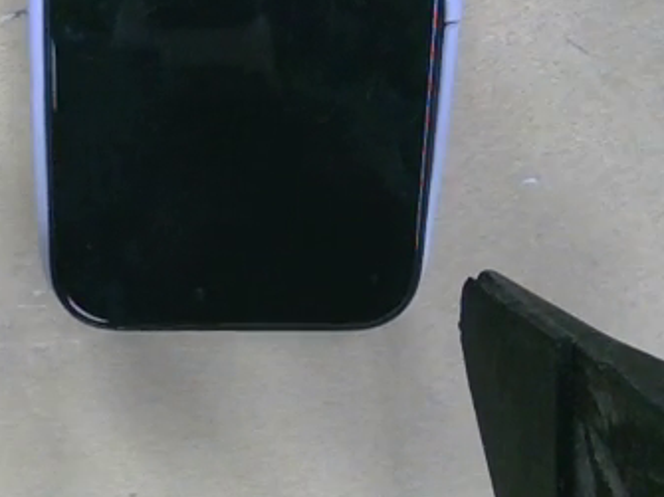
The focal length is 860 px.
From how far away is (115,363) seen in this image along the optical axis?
187 mm

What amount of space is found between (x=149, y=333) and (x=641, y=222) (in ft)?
0.36

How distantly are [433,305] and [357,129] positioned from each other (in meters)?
0.05

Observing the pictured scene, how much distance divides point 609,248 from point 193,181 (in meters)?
0.09

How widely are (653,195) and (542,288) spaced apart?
0.03 meters

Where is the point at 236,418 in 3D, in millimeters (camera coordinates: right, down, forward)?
(-22, 39, 197)

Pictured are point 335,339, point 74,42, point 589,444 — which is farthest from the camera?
point 335,339

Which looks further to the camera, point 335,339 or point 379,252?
point 335,339

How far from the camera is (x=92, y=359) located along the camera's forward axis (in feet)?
0.61

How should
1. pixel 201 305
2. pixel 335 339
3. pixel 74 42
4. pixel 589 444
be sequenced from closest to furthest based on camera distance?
pixel 589 444 → pixel 74 42 → pixel 201 305 → pixel 335 339

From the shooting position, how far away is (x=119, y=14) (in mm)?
145

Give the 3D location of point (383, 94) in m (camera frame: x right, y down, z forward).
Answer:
(0.009, -0.028, 0.158)

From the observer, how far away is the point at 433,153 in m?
0.16

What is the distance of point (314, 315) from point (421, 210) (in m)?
0.03

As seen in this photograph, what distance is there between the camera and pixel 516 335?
12.6cm

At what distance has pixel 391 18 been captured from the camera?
153 millimetres

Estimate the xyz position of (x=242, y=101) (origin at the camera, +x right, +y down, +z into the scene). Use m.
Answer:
(-0.016, -0.027, 0.154)

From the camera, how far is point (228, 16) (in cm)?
14.8

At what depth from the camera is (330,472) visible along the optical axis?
206 mm

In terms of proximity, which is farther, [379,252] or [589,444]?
[379,252]

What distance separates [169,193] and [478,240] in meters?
0.07

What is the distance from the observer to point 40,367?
184 millimetres
